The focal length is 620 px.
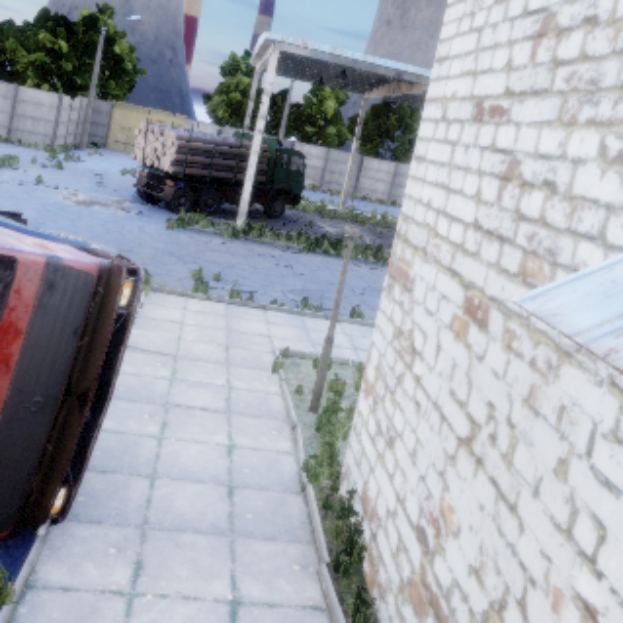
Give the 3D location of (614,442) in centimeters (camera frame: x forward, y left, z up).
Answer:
(382, -176, -71)

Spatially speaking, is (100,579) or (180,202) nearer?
(100,579)

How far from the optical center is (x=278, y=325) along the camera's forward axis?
1562 cm

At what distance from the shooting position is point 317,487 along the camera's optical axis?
929 centimetres

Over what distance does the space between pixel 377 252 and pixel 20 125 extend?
89.8 ft

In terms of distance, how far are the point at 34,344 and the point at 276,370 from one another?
685 centimetres

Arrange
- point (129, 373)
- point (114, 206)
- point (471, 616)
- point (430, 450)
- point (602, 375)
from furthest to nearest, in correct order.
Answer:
point (114, 206) > point (129, 373) > point (430, 450) > point (471, 616) > point (602, 375)

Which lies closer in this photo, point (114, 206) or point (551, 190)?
point (551, 190)

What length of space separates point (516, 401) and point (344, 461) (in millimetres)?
4609

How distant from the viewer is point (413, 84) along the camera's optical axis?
91.6 ft

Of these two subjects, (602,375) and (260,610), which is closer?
(602,375)

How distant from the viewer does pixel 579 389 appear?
13.7 feet

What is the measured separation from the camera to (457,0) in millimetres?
7084

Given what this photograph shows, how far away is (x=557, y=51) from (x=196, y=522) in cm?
649

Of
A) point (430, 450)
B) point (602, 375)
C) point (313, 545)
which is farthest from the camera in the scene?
point (313, 545)

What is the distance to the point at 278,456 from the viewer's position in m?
9.84

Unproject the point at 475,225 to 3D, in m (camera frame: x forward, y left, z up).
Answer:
(5.93, -1.58, 0.86)

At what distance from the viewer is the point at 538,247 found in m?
4.80

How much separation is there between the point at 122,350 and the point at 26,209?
56.4ft

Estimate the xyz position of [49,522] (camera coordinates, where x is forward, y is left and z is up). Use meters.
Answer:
(7.32, 2.80, -2.15)

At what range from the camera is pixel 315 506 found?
8575 millimetres

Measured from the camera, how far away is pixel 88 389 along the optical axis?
6.95 meters

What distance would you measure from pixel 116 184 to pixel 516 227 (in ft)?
97.8
